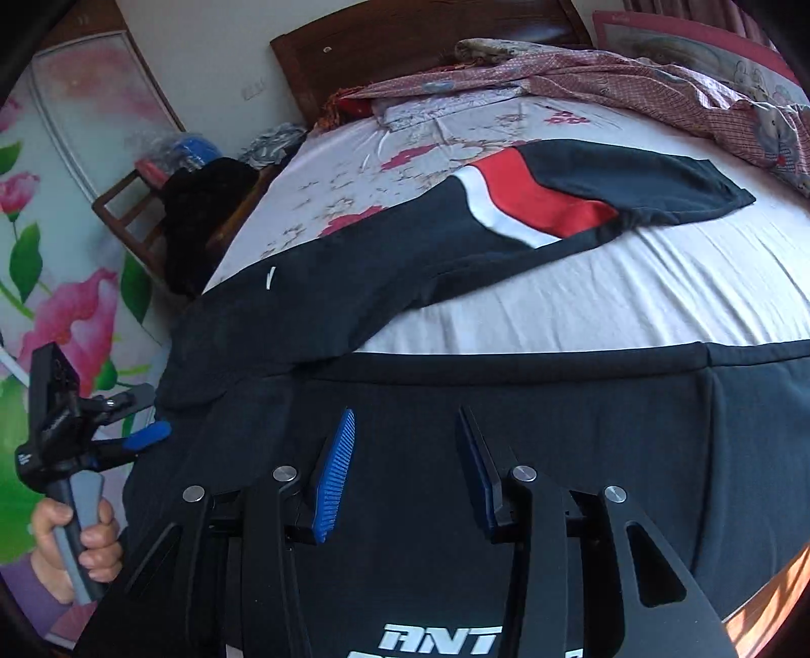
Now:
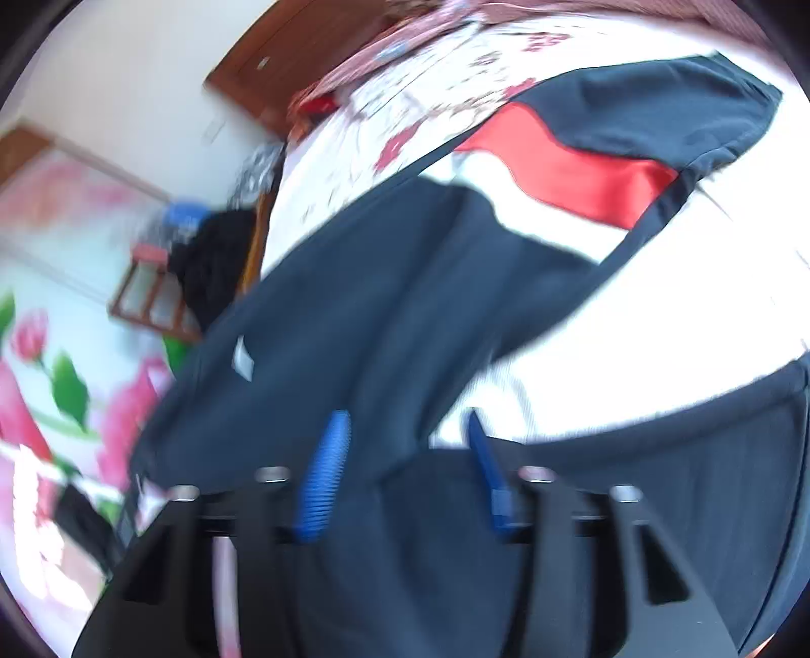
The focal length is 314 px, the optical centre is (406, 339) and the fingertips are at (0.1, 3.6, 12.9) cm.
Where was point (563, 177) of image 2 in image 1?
[527, 200]
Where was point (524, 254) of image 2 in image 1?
[480, 236]
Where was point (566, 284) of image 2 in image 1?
[503, 257]
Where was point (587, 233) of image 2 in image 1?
[532, 234]
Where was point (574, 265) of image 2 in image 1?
[514, 251]
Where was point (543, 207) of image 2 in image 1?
[504, 215]
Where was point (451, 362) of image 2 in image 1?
[391, 292]
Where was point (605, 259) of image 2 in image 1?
[538, 248]
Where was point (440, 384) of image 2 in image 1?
[378, 306]
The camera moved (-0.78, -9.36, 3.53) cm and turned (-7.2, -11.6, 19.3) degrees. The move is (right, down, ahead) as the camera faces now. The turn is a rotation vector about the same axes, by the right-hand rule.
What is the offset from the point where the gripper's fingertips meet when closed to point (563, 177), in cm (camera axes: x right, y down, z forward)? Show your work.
Match in image 1: (527, 200)
Lens distortion: significant, but it mostly cancels in the depth
Without the rotation = (527, 200) rotated by (7.2, 11.6, -19.3) degrees = (547, 83)
Parallax in y = 83 − 177 = -94 px
Pixels from centre = 83 − 339 = -256 px
Depth = (focal length × move down − pixels from centre × move ahead) ÷ parallax = (314 × (-9.36) − (-256) × 3.53) ÷ (-94) = (-2939.04 − (-903.68)) ÷ (-94) = -2035.36 ÷ (-94) = 21.7 cm
Right of the camera ≈ 13.4 cm
Down from the camera ≈ -13.9 cm
From the fingertips = (right, down, depth) − fingertips = (13.4, -13.9, 21.7) − (0.1, 3.6, 12.9) = (13.3, -17.5, 8.8) cm
Between the fingers? no
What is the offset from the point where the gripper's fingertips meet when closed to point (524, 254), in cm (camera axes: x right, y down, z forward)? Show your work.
Match in image 1: (480, 236)
Lens distortion: small
Without the rotation = (480, 236) rotated by (7.2, 11.6, -19.3) degrees = (505, 150)
Parallax in y = 150 − 254 = -104 px
Pixels from centre = 150 − 339 = -189 px
Depth = (focal length × move down − pixels from centre × move ahead) ÷ parallax = (314 × (-9.36) − (-189) × 3.53) ÷ (-104) = (-2939.04 − (-667.17)) ÷ (-104) = -2271.87 ÷ (-104) = 21.8 cm
Right of the camera ≈ 8.9 cm
Down from the camera ≈ -6.4 cm
From the fingertips = (right, down, depth) − fingertips = (8.9, -6.4, 21.8) − (0.1, 3.6, 12.9) = (8.8, -10.0, 8.9) cm
Between the fingers? no
